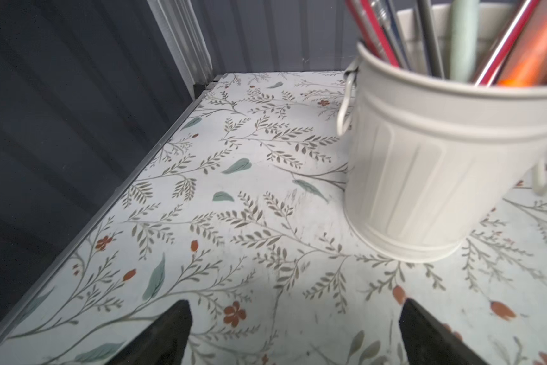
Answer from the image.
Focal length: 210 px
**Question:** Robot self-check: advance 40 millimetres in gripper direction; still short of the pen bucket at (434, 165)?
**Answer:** No.

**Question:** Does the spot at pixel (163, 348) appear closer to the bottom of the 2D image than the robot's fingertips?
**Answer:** Yes.

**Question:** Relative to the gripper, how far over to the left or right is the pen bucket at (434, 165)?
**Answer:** Right: 5.9 centimetres.

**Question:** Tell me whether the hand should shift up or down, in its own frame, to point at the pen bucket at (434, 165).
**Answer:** Up.

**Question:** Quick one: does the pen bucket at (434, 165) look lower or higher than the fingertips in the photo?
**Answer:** Higher.

